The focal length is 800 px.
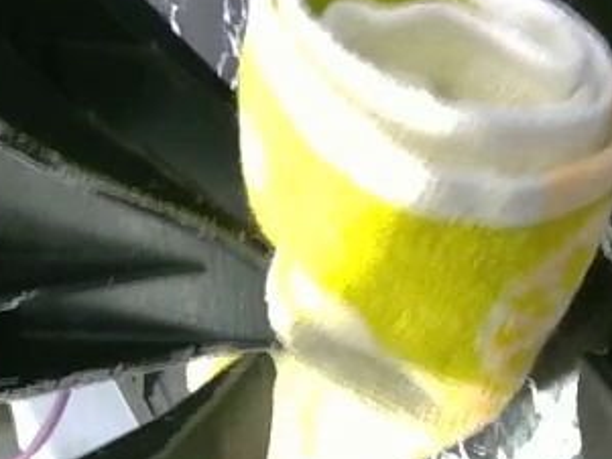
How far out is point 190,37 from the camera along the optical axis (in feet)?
0.85

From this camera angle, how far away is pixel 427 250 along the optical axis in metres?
0.10

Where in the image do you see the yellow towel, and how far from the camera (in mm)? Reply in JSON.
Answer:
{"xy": [425, 200], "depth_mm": 96}

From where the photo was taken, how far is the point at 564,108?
0.10 metres

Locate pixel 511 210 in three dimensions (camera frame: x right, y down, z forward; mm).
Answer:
(25, -2, 95)

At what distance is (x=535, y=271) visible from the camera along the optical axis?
0.340 ft

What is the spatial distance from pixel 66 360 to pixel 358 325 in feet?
0.25

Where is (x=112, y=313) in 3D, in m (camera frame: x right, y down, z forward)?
(-0.038, 0.017, 0.167)

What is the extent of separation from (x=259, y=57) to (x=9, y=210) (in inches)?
2.62

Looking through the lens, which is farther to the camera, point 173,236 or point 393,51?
point 173,236

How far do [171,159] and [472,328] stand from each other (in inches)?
3.24

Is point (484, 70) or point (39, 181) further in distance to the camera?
point (39, 181)

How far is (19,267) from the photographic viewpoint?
157mm

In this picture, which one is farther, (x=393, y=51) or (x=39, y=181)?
(x=39, y=181)

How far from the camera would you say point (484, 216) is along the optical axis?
96mm

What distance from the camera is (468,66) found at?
10.4cm

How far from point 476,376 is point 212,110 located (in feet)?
0.27

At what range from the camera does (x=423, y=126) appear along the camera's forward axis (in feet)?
0.31
